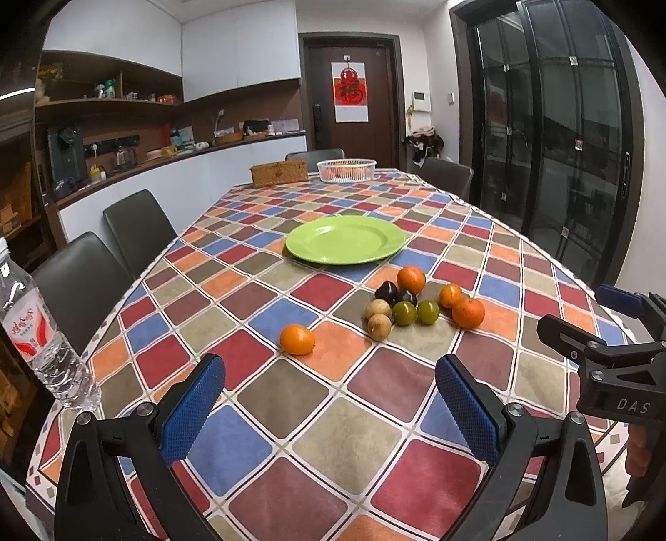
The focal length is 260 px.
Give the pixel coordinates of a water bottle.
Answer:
[46,333]

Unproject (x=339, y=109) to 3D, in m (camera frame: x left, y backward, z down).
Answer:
(-0.066, -2.216, -1.621)

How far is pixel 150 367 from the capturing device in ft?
0.786

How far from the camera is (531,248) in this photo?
44.1cm

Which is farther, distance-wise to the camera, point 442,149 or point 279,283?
point 442,149

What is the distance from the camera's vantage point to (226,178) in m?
1.988

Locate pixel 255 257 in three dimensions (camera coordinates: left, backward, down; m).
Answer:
(0.147, -0.469, -0.025)

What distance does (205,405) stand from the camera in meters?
0.082

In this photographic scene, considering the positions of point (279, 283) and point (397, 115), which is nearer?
point (279, 283)

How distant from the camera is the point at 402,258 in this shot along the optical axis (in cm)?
42.8

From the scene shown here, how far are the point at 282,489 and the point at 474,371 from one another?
20.9 cm

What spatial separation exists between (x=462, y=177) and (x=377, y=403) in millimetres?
845

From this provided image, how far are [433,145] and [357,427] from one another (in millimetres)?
2401

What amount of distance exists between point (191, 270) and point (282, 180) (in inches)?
30.14

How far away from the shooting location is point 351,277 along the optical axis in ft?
1.260

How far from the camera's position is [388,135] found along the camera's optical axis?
239.1cm

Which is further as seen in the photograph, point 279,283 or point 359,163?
point 359,163

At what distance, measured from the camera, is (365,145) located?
7.967 feet
